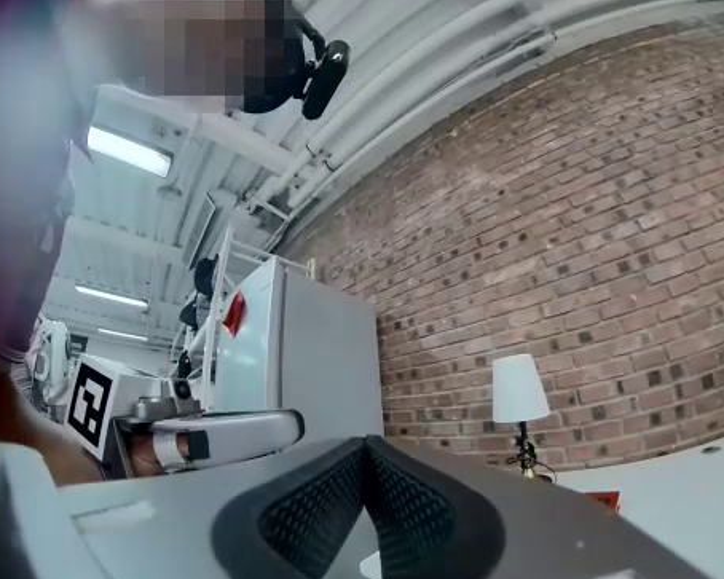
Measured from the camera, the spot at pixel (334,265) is 66.3 in away.
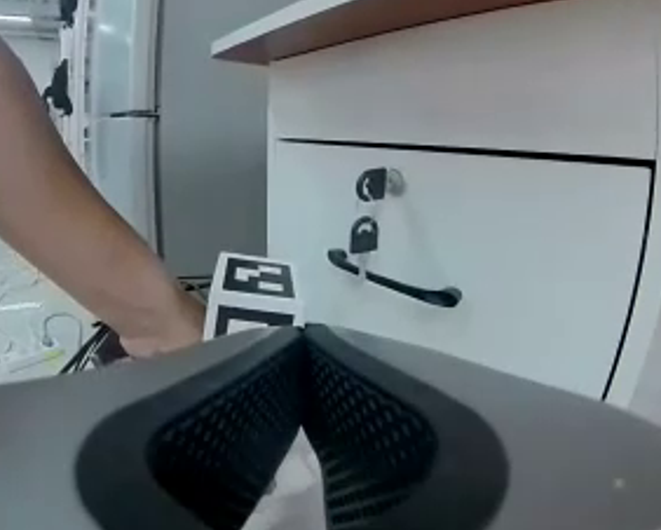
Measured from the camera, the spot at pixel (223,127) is 27.1 in away.
